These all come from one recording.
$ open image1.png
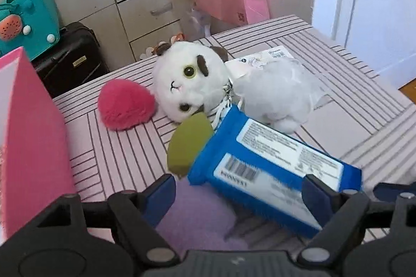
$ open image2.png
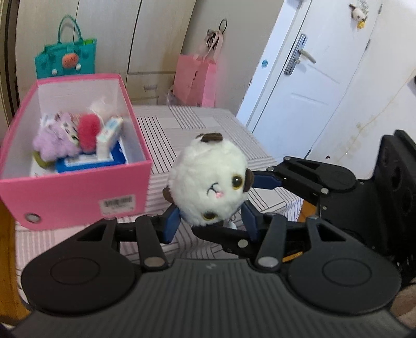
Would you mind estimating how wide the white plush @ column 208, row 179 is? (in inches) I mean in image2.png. 2.6 inches
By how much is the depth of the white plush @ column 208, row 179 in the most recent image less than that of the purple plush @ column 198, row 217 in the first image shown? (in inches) 1.0 inches
